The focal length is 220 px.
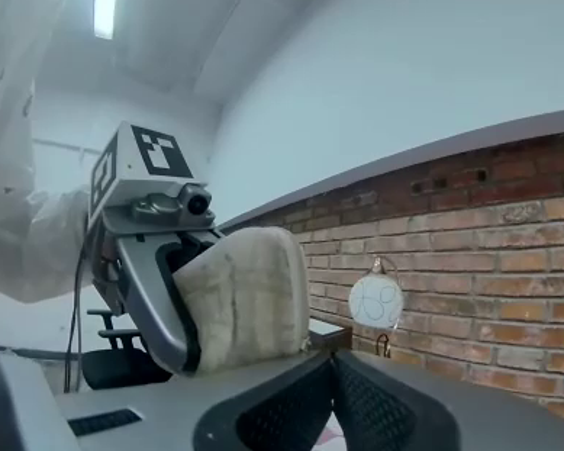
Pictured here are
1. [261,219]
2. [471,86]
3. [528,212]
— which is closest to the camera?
[528,212]

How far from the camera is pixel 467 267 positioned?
413mm

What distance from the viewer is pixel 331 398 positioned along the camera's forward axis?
92 mm

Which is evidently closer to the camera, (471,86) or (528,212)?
(528,212)

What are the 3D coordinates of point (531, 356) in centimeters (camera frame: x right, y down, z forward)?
(52.8, 28.6, 22.6)

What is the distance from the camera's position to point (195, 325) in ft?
0.390

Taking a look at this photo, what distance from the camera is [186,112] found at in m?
2.615

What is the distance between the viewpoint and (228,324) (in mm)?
104

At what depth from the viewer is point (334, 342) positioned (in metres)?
0.535

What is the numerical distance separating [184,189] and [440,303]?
0.612 m

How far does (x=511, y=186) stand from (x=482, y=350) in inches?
16.67

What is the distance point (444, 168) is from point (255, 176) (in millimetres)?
1035

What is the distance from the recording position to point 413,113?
486mm

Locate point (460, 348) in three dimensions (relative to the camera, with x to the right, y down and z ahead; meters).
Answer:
(0.436, 0.314, 0.378)

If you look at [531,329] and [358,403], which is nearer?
[358,403]

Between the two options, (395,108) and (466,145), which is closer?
(466,145)

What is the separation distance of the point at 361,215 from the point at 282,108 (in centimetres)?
85.2

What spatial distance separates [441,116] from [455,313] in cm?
51.2

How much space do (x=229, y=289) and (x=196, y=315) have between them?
1.28 inches

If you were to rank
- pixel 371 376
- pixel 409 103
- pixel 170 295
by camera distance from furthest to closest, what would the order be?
pixel 409 103 > pixel 170 295 > pixel 371 376

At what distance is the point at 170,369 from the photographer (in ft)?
0.357

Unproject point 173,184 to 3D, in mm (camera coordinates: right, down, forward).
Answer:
(-91, -34, 182)

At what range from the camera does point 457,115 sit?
379 millimetres
